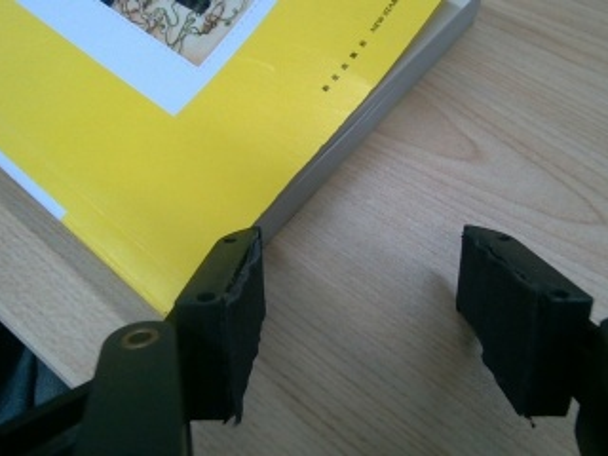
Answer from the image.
1. At which pixel can you see the book, and how far away, in centimeters?
<160, 143>, 11.2 centimetres
2. Distance of the point at <323, 327> from the lens?
10.7 centimetres
3. Can you tell how far the point at <143, 270> is from the camera?
9.6 centimetres
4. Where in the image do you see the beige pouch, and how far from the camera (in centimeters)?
not visible
